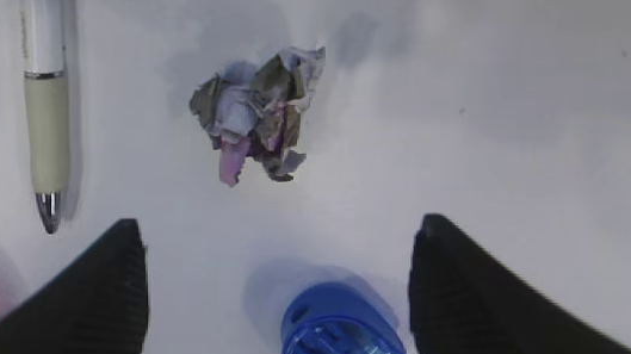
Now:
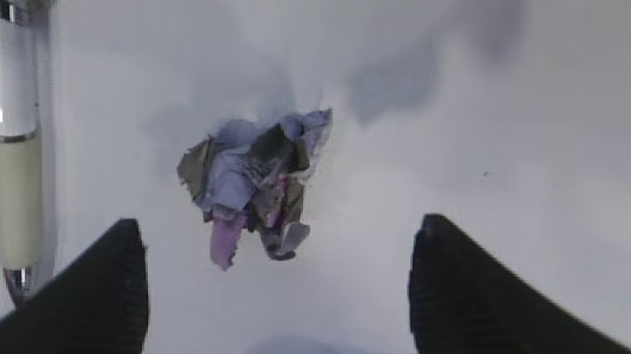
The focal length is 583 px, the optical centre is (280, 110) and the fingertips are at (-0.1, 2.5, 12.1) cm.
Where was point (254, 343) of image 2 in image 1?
[257, 260]
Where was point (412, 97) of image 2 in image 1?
[394, 40]
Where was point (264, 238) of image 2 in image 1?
[265, 164]
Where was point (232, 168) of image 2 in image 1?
[237, 100]
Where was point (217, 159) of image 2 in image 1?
[224, 93]
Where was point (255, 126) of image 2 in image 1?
[257, 66]
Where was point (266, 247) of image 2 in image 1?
[267, 170]
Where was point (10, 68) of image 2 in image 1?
[41, 12]
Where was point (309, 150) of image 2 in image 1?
[305, 81]
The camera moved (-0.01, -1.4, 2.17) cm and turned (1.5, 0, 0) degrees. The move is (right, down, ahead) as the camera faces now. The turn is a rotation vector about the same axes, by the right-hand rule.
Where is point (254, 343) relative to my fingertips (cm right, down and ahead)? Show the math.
Same point in image 1: (257, 260)
Lens distortion: small
With the camera's turn undone = (257, 260) rotated by (-1.5, 0, 0) degrees = (257, 276)
Disparity in y = 276 - 343 = -67 px
Pixels from centre = 276 - 110 = 166 px
Depth = (focal length * move down - pixels from centre * move ahead) / disparity = (583 * (-1.4) - 166 * 2.17) / (-67) = (-816.2 - 360.22) / (-67) = -1176.42 / (-67) = 17.6 cm
Right of the camera = (x - centre x) * depth / focal length = (254 - 280) * 17.6 / 583 = -0.8 cm
Down from the camera = (y - centre y) * depth / focal length = (343 - 110) * 17.6 / 583 = 7.0 cm
Offset = (right, down, depth) - fingertips = (-0.8, 7.0, 17.6) - (-0.1, 2.5, 12.1) = (-0.7, 4.5, 5.5) cm
Between the fingers? no
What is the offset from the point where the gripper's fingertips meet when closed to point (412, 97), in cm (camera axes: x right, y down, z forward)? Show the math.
Same point in image 1: (394, 40)
Lens distortion: small
With the camera's turn undone = (394, 40) rotated by (-1.5, 0, 0) degrees = (394, 55)
Disparity in y = 55 - 97 = -42 px
Pixels from centre = 55 - 110 = -55 px
Depth = (focal length * move down - pixels from centre * move ahead) / disparity = (583 * (-1.4) - (-55) * 2.17) / (-42) = (-816.2 - (-119.35)) / (-42) = -696.85 / (-42) = 16.6 cm
Right of the camera = (x - centre x) * depth / focal length = (412 - 280) * 16.6 / 583 = 3.8 cm
Down from the camera = (y - centre y) * depth / focal length = (97 - 110) * 16.6 / 583 = -0.4 cm
Offset = (right, down, depth) - fingertips = (3.8, -0.4, 16.6) - (-0.1, 2.5, 12.1) = (3.9, -2.9, 4.5) cm
Between the fingers? no
